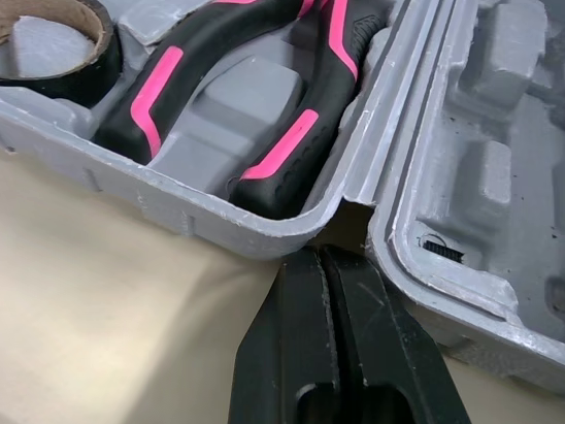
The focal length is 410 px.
> Under 200 mm from the camera, pixel (x=290, y=269)? Yes or no?
yes
> From where this photo was taken, how far away is pixel (x=336, y=185)? Use mm. Tell me briefly.
The camera is 86 mm from pixel (x=336, y=185).
> How far into the scene is pixel (x=36, y=228), counting from the camera? Use mm. Tell me briefly.
87 mm from the camera.
> How far off is pixel (x=412, y=170) from whoever took this picture? Use mm. Tell me briefly.
The depth is 93 mm.
> Under 200 mm from the camera, pixel (x=321, y=69)? Yes or no?
yes
